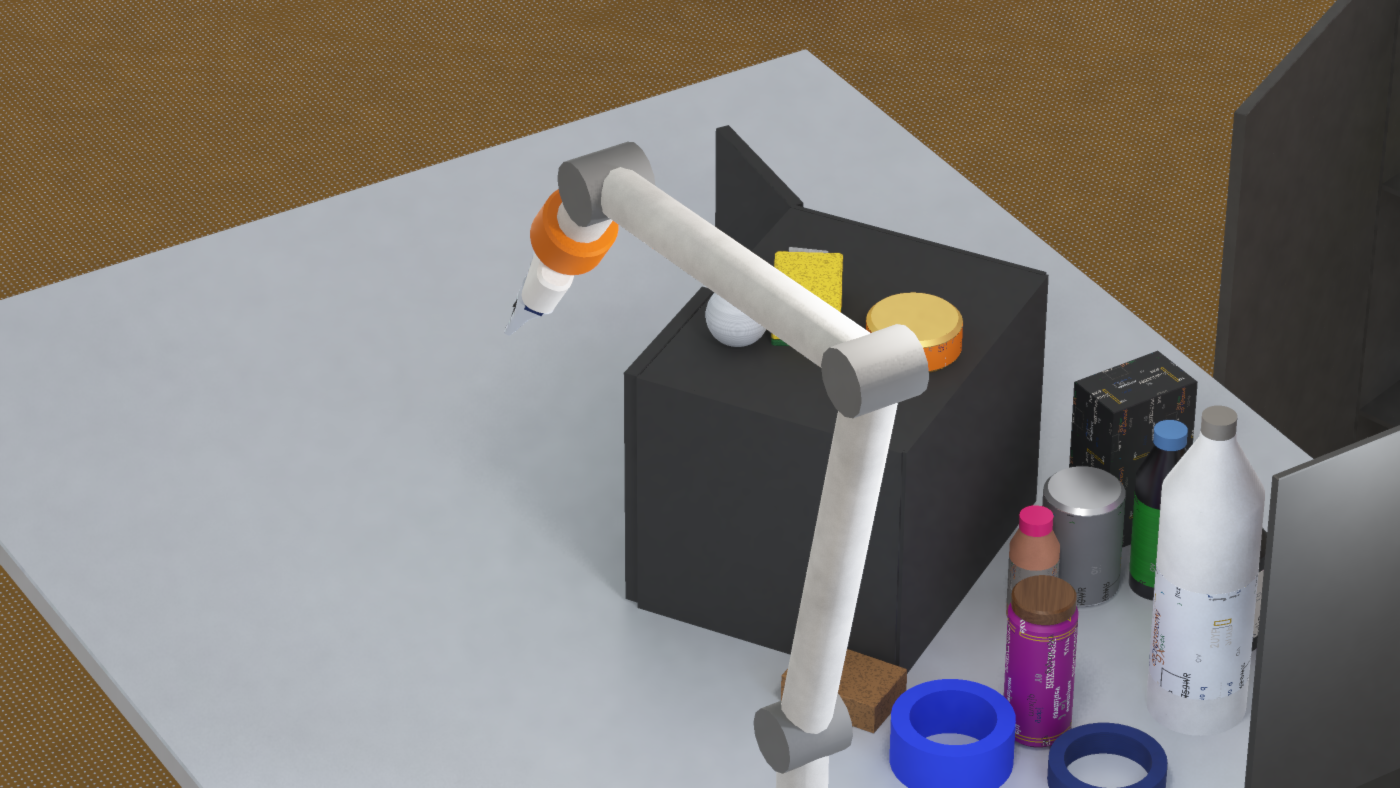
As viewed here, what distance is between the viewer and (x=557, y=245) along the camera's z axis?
3.83 meters

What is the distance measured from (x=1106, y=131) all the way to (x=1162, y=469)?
254.7 centimetres

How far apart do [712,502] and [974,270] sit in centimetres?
33.4

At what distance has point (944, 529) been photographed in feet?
13.57

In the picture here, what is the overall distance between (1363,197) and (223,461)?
5.038 feet

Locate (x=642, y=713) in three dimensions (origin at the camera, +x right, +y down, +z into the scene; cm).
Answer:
(-5.1, 28.1, 410.0)

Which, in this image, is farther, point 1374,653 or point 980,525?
point 980,525

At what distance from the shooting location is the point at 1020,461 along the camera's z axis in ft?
14.07

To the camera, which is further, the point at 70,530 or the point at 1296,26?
the point at 1296,26

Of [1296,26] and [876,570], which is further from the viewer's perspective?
[1296,26]

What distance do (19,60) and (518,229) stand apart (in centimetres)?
224.9

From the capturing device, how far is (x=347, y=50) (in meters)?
6.85

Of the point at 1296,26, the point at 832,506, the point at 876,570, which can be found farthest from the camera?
the point at 1296,26

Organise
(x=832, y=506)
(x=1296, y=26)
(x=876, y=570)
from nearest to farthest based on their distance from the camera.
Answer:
1. (x=832, y=506)
2. (x=876, y=570)
3. (x=1296, y=26)

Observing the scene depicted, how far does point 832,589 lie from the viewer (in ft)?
11.89

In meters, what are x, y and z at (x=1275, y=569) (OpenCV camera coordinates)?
(0.452, 0.138, 3.663)

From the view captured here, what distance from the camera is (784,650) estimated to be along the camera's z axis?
164.19 inches

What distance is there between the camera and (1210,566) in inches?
156.38

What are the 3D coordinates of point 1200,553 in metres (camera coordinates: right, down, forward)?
(0.426, 0.136, 3.966)

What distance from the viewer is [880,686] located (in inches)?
160.77

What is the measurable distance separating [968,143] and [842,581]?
3074 mm

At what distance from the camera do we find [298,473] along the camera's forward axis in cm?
439.6

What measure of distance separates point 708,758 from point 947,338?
42.2cm
